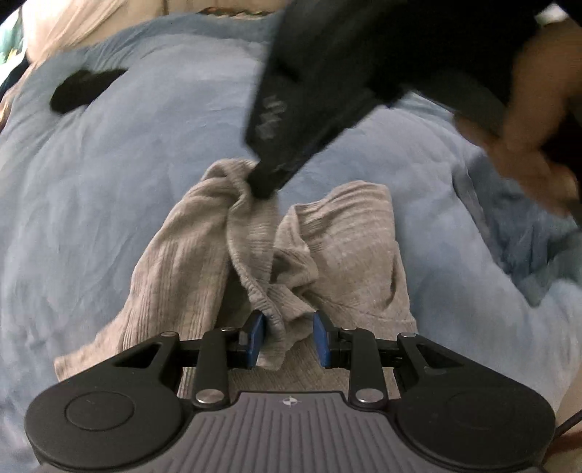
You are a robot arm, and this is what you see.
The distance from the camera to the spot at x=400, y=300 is 187 millimetres.
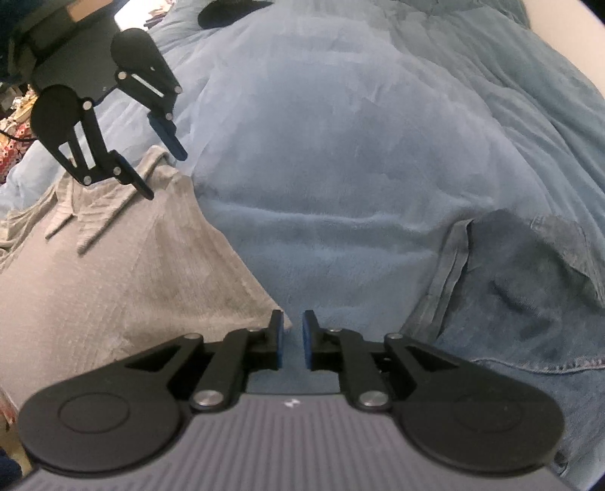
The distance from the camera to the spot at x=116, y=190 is 295 millimetres.
